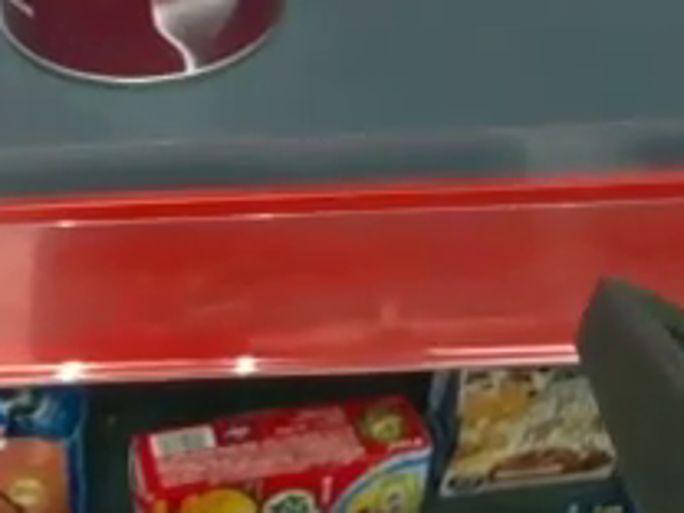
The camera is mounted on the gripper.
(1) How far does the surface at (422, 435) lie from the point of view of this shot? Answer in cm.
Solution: 59.5 centimetres.
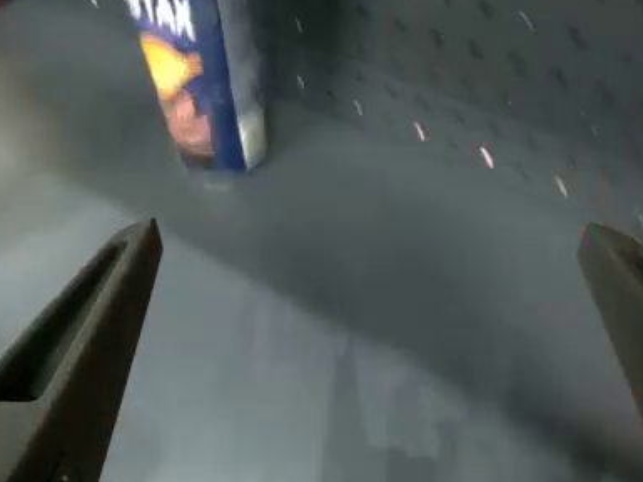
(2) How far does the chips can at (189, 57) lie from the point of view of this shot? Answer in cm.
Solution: 30.9 centimetres.
